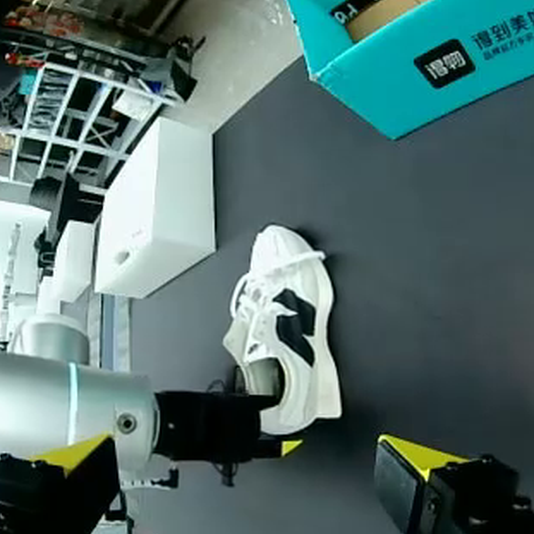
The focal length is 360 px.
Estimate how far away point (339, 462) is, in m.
0.426
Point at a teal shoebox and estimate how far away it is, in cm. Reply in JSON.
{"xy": [399, 78], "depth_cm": 29.6}
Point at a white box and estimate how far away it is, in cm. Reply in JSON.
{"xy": [158, 205], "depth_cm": 63.4}
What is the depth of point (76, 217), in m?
3.524
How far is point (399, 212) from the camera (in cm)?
39.6
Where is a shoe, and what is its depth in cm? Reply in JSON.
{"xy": [280, 304], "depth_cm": 44.3}
